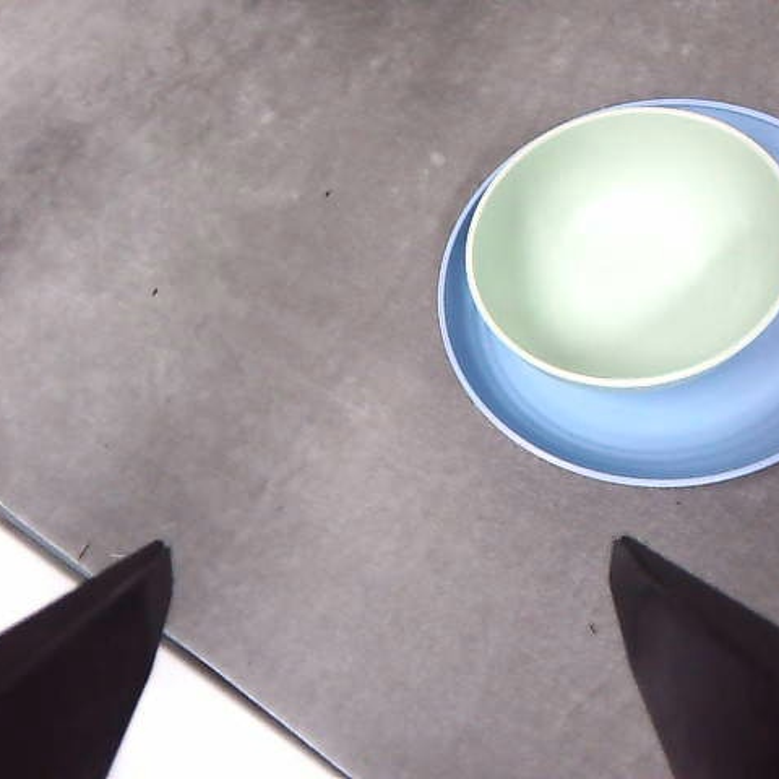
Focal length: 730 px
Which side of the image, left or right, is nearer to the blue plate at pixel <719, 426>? right
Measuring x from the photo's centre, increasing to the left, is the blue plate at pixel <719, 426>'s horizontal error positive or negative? negative
